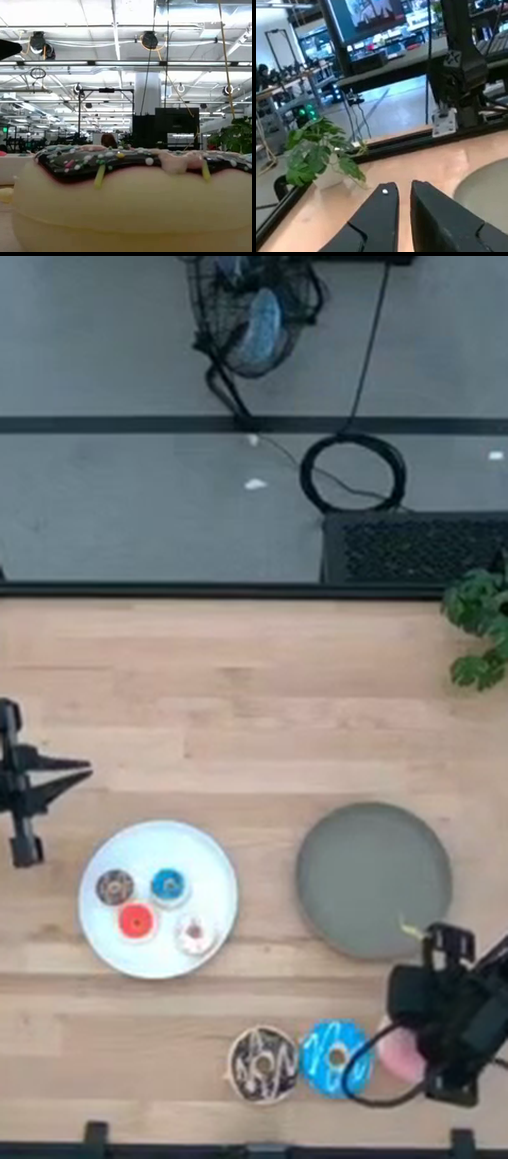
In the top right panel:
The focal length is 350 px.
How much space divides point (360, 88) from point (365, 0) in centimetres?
36.4

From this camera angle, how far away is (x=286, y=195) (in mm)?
692

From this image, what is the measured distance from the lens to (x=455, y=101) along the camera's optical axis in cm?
71.8

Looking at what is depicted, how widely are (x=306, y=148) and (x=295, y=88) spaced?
4.063 metres

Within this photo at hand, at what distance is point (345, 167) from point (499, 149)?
0.910 ft

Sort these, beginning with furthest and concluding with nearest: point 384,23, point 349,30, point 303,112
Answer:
point 303,112 → point 384,23 → point 349,30

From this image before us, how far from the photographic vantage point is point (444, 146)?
720mm

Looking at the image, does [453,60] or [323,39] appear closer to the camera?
[453,60]

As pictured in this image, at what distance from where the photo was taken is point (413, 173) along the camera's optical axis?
63.2cm

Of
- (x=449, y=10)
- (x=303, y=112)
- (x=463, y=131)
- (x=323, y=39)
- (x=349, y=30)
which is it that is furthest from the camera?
(x=323, y=39)

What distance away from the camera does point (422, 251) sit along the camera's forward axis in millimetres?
91

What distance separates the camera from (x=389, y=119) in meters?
2.930

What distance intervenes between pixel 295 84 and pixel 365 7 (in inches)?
134.21

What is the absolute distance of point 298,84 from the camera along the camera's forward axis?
457.0 centimetres

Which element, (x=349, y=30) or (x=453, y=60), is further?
(x=349, y=30)

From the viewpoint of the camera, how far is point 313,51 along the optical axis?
15.788 ft

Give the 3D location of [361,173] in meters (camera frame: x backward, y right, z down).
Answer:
(-0.631, -0.038, 0.088)

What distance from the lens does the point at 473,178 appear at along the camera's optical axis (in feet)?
1.662

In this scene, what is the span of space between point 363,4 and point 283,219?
0.959 m

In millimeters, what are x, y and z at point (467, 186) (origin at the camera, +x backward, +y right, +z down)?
(-492, 120, 86)

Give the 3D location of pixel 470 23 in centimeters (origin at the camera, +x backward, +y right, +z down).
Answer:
(-65.9, 16.6, -19.3)

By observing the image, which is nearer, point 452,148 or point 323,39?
point 452,148
